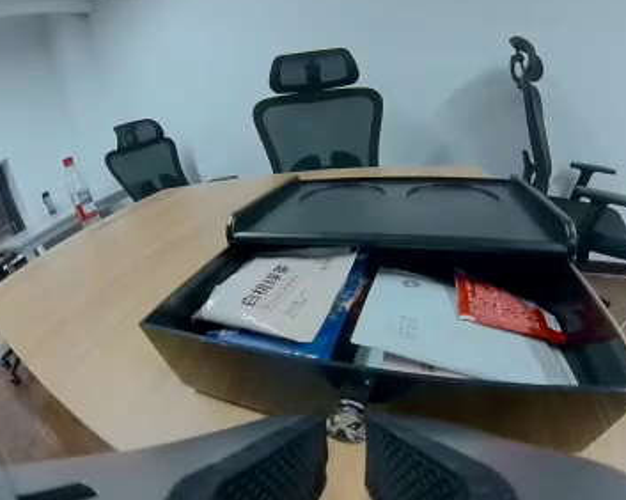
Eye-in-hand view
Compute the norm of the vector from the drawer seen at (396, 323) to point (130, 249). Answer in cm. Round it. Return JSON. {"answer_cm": 52}
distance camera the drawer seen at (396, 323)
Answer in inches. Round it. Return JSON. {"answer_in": 5}
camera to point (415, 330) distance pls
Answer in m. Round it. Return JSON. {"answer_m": 0.13}
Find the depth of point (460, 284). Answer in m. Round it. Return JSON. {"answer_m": 0.16}
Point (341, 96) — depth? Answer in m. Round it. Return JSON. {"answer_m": 1.06}
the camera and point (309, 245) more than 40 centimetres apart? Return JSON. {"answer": false}
